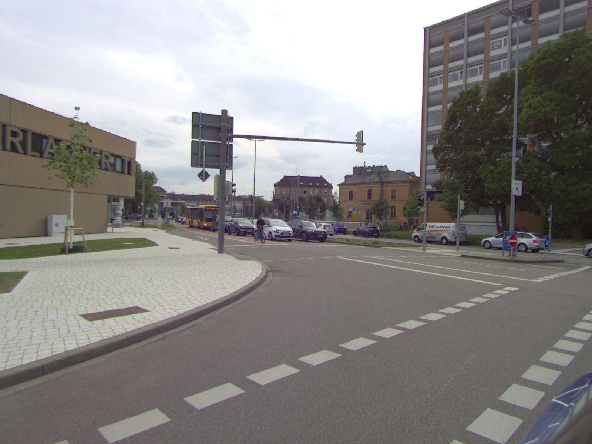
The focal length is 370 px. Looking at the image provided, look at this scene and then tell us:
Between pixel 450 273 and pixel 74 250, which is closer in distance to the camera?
pixel 450 273

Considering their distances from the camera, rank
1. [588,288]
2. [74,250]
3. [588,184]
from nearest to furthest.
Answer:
[588,288], [74,250], [588,184]

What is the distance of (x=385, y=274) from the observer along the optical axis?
34.5ft

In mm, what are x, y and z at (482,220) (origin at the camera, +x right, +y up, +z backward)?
(26267, 201, -54223)

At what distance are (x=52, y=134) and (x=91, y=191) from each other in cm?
484

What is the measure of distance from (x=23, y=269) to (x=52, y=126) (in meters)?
15.9

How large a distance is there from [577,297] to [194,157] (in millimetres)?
13679

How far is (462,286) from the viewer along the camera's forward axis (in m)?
8.95

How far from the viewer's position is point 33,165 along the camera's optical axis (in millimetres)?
20566

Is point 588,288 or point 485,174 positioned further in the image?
point 485,174

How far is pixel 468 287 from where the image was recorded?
8.82 m

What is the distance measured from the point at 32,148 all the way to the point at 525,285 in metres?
26.9

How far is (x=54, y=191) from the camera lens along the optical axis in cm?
2217

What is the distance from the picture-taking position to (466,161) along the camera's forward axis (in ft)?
128

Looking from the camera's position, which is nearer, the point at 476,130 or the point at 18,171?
the point at 18,171

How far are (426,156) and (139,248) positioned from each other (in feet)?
216

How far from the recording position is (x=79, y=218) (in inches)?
960

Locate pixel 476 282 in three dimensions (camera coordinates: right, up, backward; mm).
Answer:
(4550, -1469, -9702)

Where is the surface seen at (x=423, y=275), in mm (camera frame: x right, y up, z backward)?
(3495, -1437, -10484)

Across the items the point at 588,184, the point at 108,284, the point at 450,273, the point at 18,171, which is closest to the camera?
the point at 108,284

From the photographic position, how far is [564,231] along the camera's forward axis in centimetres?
4481

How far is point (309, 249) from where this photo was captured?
17.9 metres

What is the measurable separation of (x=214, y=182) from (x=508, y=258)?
14.0m
